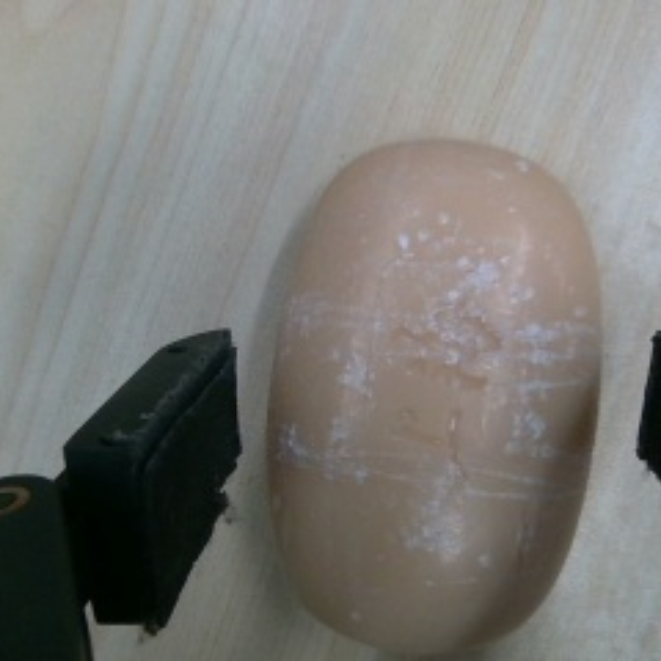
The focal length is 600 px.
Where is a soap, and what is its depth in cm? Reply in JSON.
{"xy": [433, 375], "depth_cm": 9.7}
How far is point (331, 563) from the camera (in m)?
0.099
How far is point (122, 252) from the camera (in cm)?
12.5
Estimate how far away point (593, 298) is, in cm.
10.5
